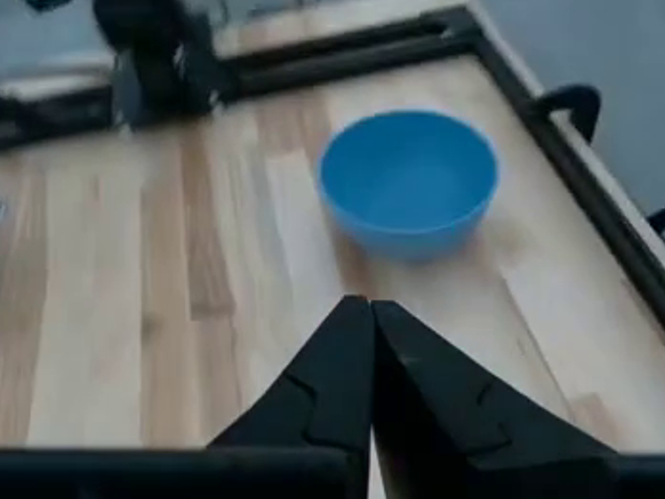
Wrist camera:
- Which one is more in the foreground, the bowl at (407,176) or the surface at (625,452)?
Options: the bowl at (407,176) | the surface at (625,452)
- the surface at (625,452)
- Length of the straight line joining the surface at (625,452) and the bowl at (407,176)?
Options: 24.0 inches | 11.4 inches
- 11.4 inches
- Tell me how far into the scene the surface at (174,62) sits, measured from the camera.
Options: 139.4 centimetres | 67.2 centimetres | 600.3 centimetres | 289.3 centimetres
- 67.2 centimetres
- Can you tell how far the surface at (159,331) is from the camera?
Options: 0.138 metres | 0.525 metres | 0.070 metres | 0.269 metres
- 0.525 metres
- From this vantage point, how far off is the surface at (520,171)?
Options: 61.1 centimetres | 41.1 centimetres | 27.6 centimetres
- 61.1 centimetres
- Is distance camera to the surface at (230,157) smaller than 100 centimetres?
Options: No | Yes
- Yes
